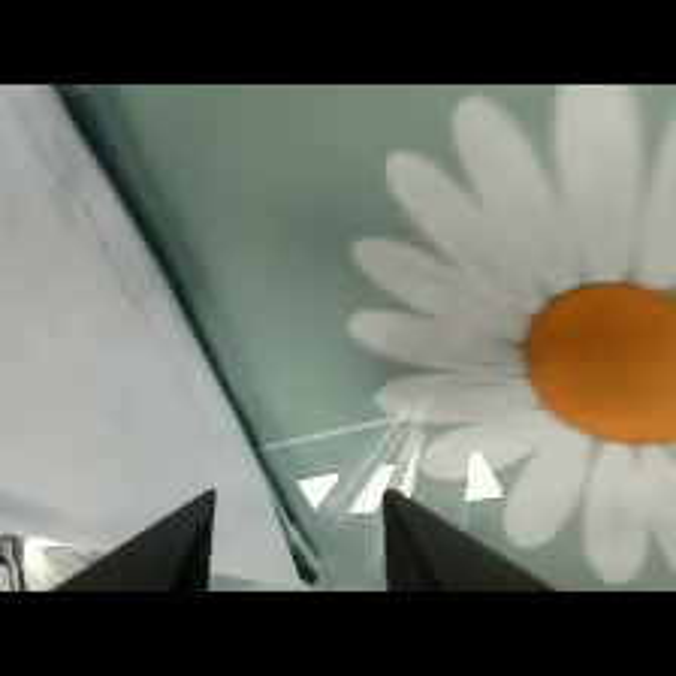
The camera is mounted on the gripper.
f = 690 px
the surface at (345, 363) depth from viewpoint = 196 mm
the surface at (442, 451) depth from viewpoint = 196 mm
the surface at (182, 360) depth from viewpoint = 230 mm
the surface at (414, 366) depth from viewpoint = 184 mm
